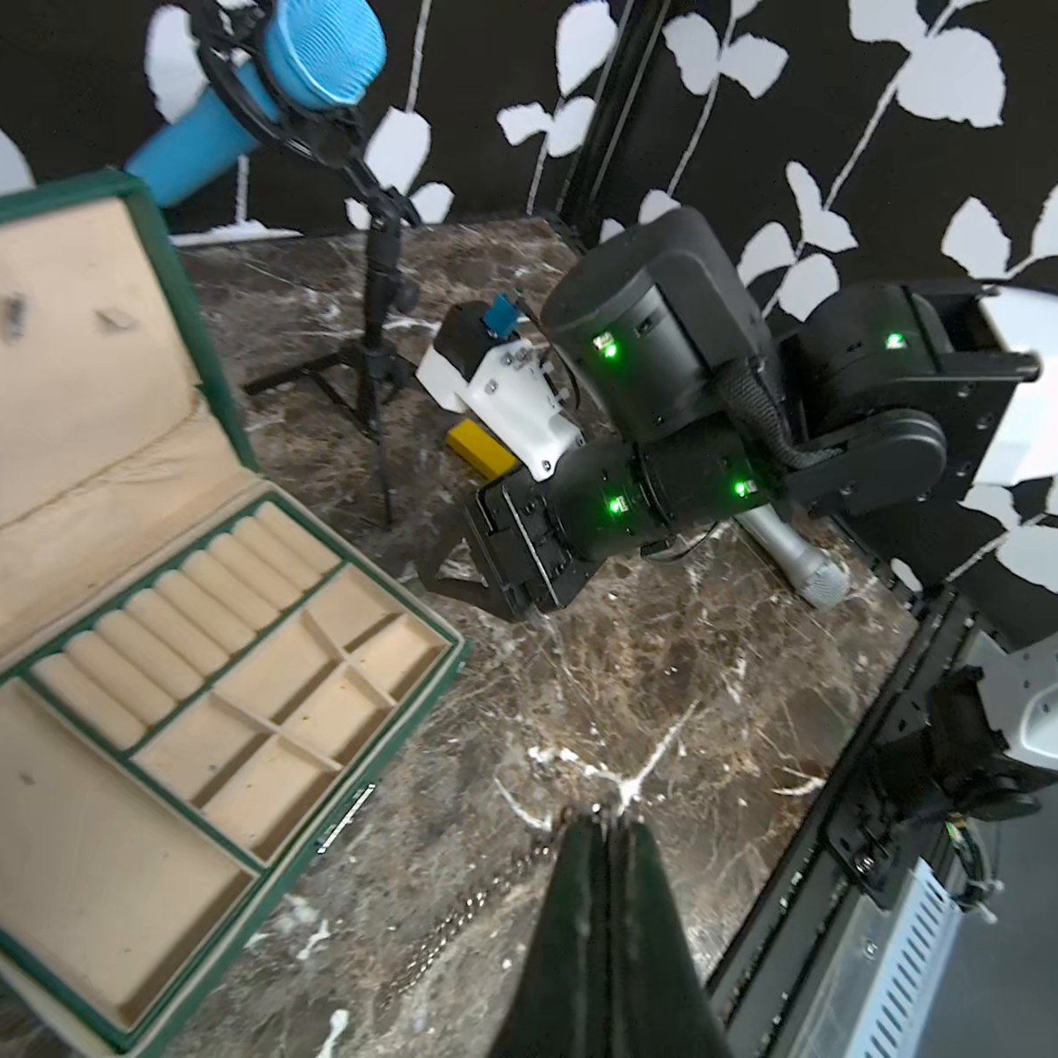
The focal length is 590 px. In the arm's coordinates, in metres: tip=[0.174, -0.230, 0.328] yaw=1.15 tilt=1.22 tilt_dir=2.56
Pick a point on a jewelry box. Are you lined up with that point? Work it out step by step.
Jewelry box: pixel (353, 808)
Going straight down, the gripper lands at: (374, 996)
Error right in the picture ≈ -0.035 m
Error up in the picture ≈ 0.075 m
Picture right, in the arm's axes = (cos(yaw), sin(yaw)) = (cos(1.15), sin(1.15)) = (0.408, 0.913)
Picture up, in the arm's axes = (-sin(yaw), cos(yaw)) = (-0.913, 0.408)
Move = error right × picture right + error up × picture up = -0.035 × (0.408, 0.913) + 0.075 × (-0.913, 0.408) = (-0.083, -0.001) m
Target = tip + move = (0.174, -0.230) + (-0.083, -0.001) = (0.091, -0.231) m
Distance to move = √((-0.083)² + (-0.001)²) = 0.083 m
Lined up (within 0.02 m)? 0.083 ≥ 0.02, so no
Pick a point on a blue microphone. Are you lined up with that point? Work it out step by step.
Blue microphone: pixel (317, 45)
Going straight down, the gripper lands at: (374, 996)
Error right in the picture ≈ -0.145 m
Error up in the picture ≈ 0.345 m
Picture right, in the arm's axes = (cos(yaw), sin(yaw)) = (cos(1.15), sin(1.15)) = (0.408, 0.913)
Picture up, in the arm's axes = (-sin(yaw), cos(yaw)) = (-0.913, 0.408)
Move = error right × picture right + error up × picture up = -0.145 × (0.408, 0.913) + 0.345 × (-0.913, 0.408) = (-0.374, 0.008) m
Target = tip + move = (0.174, -0.230) + (-0.374, 0.008) = (-0.200, -0.222) m
Distance to move = √((-0.374)² + 0.008²) = 0.374 m
Lined up (within 0.02 m)? 0.374 ≥ 0.02, so no
